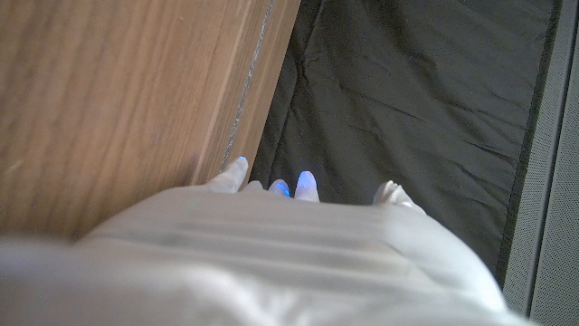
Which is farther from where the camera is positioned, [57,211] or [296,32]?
[296,32]

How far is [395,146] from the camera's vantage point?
23.30 inches

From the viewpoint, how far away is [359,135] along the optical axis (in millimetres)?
584

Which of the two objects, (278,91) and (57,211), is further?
(278,91)

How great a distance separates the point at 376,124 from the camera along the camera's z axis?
590mm

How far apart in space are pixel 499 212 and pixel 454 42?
19.73 inches

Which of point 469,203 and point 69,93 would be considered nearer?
point 69,93

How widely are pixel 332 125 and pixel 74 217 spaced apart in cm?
54.7

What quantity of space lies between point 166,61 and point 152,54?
0.013 metres

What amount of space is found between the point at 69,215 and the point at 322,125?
1.759 ft

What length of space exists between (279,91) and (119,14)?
1.647 feet

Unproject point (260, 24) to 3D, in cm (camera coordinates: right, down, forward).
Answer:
(-4.6, -18.7, 28.2)

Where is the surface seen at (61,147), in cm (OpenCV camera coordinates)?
(-9.3, -0.8, 8.1)

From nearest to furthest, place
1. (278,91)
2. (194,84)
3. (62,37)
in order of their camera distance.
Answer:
(62,37)
(194,84)
(278,91)

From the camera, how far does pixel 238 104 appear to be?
0.287 meters

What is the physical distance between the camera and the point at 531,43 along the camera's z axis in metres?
0.653

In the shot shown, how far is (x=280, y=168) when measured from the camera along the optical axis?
563 millimetres

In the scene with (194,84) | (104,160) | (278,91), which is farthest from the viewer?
(278,91)

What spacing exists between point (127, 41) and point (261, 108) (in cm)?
36.0

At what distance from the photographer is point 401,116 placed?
23.56 inches

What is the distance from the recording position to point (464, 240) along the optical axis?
1.964 ft

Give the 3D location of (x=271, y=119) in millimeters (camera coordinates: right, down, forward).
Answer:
(-59, -131, 565)

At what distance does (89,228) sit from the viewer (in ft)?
0.344
